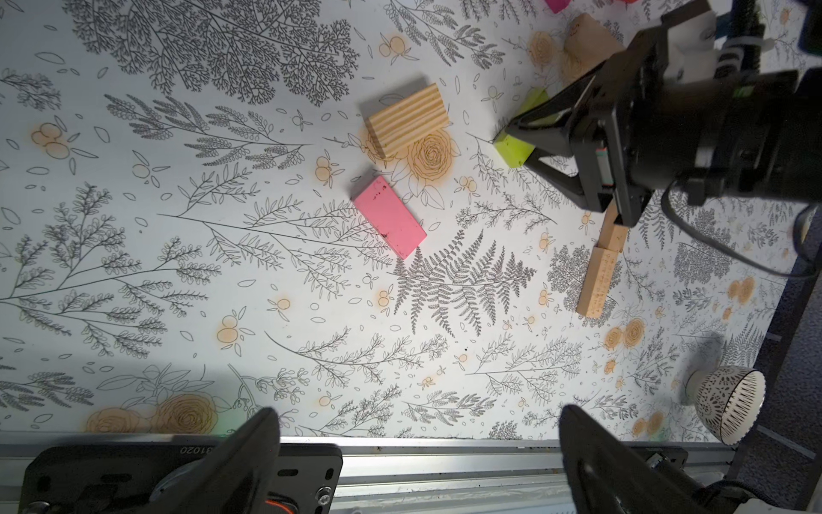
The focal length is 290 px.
### distance left right from fingers to the striped tan block at <407, 119> in mm?
Left by 5 millimeters.

### Estimate the distance between the fingertips and the pink block at <388, 216>.
a: 73 millimeters
b: 35 millimeters
c: 17 millimeters
d: 152 millimeters
d

### Would the hand remain short of the striped tan block at <407, 119> following a 370 millimeters forward move along its axis?
a: No
b: Yes
a

### Find how much the striped tan block at <407, 119> is above or below the end effector axis, per the wrist camera.
a: down by 76 millimeters
b: up by 76 millimeters
b

